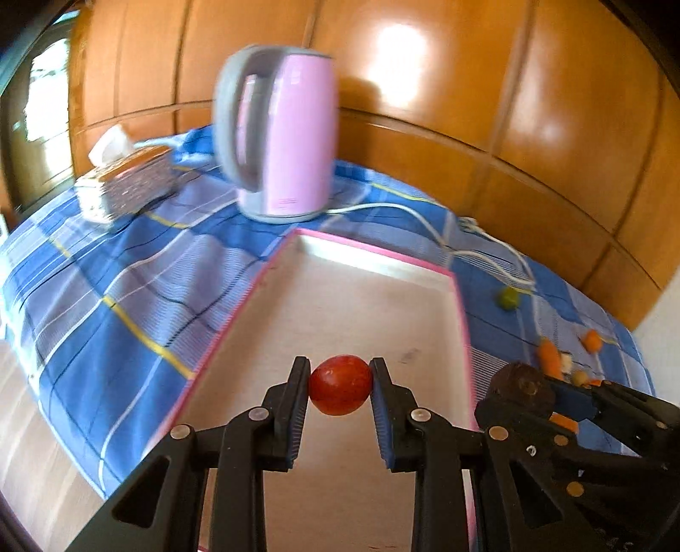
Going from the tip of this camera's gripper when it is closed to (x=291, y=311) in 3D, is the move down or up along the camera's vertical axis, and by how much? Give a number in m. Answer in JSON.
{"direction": "up", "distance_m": 0.021}

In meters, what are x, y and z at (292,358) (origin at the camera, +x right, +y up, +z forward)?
(-0.035, -0.049, 0.198)

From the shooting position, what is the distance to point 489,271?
34.4 centimetres

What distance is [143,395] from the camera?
0.145m

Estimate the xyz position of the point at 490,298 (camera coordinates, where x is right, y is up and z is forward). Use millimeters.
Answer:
(210, -4, 314)

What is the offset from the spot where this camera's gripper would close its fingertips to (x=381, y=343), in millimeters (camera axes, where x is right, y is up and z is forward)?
(39, -7, 95)

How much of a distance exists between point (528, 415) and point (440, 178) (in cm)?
47.1

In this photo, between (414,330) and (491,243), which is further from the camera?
(491,243)

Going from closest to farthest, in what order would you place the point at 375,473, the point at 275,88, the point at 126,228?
the point at 375,473 < the point at 275,88 < the point at 126,228

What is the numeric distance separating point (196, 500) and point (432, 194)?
542 mm

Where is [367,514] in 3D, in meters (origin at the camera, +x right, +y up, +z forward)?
(0.019, -0.137, 0.120)

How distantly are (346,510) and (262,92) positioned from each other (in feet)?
1.271

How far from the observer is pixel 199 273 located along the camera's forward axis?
0.810 ft

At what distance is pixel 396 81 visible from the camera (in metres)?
0.347

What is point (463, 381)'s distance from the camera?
0.185 metres

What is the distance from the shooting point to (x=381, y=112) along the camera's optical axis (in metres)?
0.395

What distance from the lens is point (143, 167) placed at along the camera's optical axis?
0.962 ft

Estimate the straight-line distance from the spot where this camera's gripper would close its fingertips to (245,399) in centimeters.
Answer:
8.2

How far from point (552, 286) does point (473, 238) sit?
0.201 meters

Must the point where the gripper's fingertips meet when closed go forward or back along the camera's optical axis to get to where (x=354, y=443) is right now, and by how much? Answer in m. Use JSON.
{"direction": "forward", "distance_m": 0.027}

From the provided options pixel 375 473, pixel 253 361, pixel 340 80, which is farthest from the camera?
pixel 340 80

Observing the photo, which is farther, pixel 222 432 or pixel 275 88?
pixel 275 88

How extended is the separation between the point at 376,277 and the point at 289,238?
105 mm

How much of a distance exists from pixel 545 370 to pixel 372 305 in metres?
0.232

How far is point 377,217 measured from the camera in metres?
0.397

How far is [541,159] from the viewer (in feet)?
1.098

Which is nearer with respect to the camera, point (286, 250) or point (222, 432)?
point (222, 432)
